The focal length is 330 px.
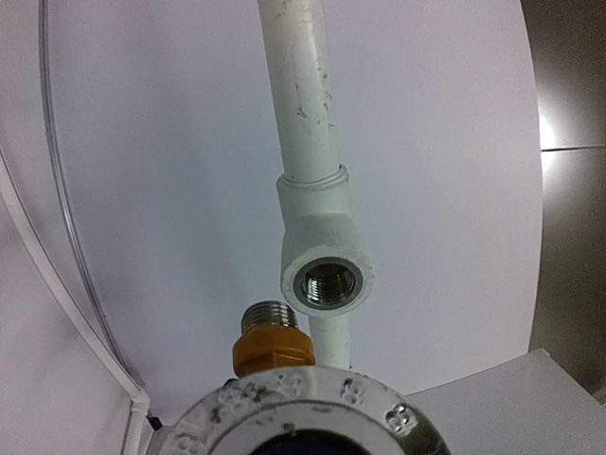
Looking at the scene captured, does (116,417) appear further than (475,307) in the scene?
No

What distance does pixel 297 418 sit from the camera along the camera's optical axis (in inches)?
2.46

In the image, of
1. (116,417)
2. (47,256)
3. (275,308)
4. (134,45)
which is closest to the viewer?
(275,308)

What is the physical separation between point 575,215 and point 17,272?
1124 mm

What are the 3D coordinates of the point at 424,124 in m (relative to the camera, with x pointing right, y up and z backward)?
(0.217, 0.175, -0.504)

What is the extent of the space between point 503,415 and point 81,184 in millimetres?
940

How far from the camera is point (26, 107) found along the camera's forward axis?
1.179 ft

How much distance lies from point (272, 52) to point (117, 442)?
2.105ft

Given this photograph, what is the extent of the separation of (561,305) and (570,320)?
0.344ft

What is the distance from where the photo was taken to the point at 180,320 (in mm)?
563

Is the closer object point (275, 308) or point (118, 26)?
point (275, 308)

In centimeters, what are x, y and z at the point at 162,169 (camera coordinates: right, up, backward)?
(-21.6, 9.5, -49.2)

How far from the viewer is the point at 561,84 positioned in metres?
0.534

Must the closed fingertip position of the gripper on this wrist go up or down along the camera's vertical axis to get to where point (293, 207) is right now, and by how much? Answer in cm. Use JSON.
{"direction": "up", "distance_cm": 6.1}

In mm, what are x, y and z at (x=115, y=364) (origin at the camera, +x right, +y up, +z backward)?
(-340, -255, -512)

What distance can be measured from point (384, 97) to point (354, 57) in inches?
3.20

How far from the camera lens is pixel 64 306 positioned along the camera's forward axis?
0.416 m

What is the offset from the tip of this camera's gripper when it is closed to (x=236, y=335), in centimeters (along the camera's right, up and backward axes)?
(-11.3, -14.7, -48.4)

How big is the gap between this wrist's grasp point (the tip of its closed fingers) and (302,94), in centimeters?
11.5

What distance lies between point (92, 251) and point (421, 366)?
0.704 meters

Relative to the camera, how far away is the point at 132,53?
0.438 m

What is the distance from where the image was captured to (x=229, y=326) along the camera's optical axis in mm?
572

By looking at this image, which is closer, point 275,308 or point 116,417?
point 275,308

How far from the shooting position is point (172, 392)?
0.607 metres

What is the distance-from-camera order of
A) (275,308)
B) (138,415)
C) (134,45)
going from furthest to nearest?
(138,415), (134,45), (275,308)

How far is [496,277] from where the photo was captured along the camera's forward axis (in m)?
0.591

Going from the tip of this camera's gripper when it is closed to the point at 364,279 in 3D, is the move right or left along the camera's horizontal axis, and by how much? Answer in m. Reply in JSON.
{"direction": "right", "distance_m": 0.025}
